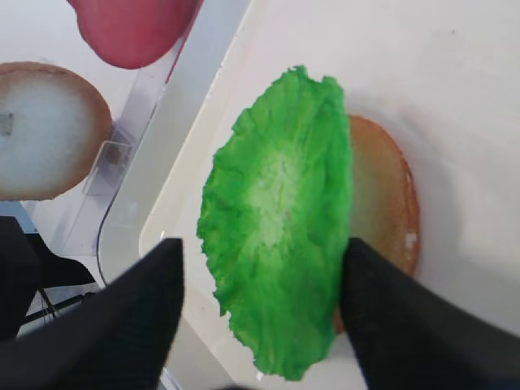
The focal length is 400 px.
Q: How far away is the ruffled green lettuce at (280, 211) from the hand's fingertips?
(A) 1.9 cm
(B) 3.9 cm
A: A
